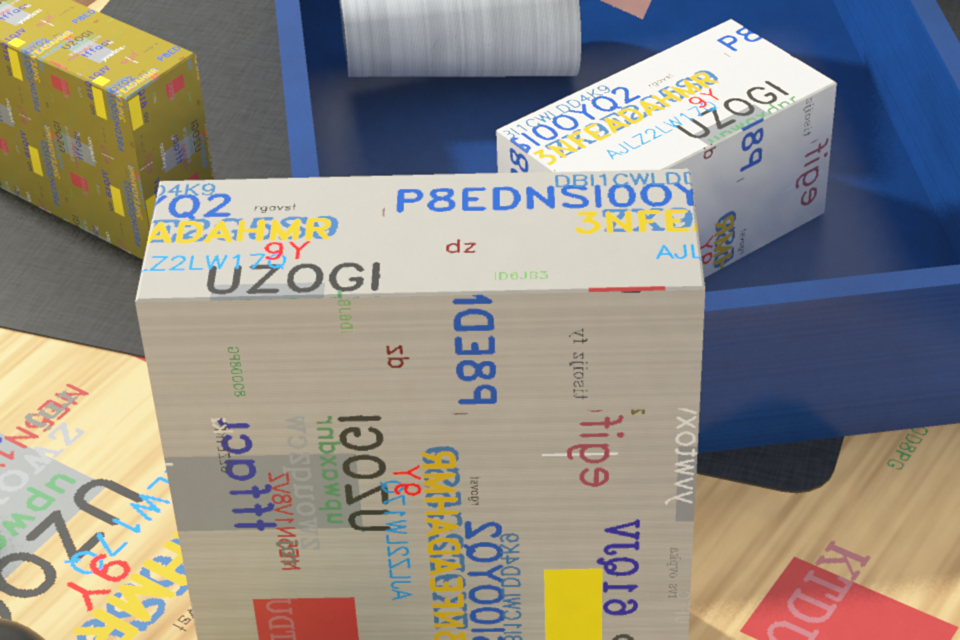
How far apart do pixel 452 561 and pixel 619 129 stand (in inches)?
10.46

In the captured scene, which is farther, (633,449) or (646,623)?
(646,623)

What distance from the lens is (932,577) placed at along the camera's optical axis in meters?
0.78

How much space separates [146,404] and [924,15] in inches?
15.32

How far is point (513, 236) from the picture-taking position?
2.045 feet

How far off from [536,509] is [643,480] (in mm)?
36

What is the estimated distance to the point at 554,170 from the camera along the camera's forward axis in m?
0.86

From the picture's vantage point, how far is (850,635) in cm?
76.3

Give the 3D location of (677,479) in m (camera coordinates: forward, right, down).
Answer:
(0.653, 0.062, 0.050)

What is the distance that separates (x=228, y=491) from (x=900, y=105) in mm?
457

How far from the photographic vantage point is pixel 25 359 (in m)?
0.90

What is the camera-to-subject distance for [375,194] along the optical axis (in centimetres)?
64.2

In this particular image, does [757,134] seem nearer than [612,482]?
No

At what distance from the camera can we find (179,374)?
0.62 m

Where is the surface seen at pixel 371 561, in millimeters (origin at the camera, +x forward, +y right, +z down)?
(678, -35, 79)

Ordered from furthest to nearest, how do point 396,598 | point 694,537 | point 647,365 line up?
point 694,537
point 396,598
point 647,365

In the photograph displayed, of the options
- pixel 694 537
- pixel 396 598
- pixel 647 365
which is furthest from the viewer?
pixel 694 537

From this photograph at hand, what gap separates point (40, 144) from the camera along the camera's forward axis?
3.097 ft

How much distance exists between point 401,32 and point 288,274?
1.315 feet

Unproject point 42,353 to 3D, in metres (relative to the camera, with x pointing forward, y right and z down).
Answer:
(0.899, -0.190, 0.015)

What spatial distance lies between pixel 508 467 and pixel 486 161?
1.177ft

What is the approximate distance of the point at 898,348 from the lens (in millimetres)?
813
